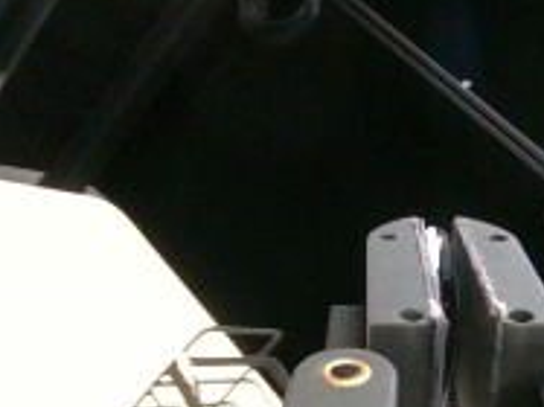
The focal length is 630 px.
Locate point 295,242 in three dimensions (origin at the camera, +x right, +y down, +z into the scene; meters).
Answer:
(0.059, 0.092, 1.488)

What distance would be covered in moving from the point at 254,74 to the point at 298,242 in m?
0.451

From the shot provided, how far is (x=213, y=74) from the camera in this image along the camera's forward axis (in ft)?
5.560

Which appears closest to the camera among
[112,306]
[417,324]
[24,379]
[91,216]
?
[417,324]

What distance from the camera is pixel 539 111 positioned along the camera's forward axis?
121.9cm

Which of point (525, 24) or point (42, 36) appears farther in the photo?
point (42, 36)

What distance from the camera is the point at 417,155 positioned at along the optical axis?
1.353m

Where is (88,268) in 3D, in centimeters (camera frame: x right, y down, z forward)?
(-15.2, 5.6, 56.9)

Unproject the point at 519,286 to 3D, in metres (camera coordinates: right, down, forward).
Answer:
(0.033, 0.011, 0.080)

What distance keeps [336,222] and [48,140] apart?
0.759 meters

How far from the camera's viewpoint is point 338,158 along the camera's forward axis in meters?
1.463

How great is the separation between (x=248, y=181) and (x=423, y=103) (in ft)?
1.554

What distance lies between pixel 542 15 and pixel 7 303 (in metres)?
1.164

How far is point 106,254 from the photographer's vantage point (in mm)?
609

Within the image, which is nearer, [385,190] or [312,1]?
[385,190]

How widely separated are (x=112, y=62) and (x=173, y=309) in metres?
1.159

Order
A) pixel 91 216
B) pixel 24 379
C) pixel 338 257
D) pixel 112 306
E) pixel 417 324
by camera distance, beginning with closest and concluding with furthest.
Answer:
pixel 417 324
pixel 24 379
pixel 112 306
pixel 91 216
pixel 338 257

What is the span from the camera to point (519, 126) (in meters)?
1.237

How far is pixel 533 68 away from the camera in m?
1.238

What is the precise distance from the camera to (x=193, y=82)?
1724 millimetres

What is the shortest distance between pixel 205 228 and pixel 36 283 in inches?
44.40

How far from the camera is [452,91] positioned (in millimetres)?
1248

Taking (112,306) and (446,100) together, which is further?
(446,100)
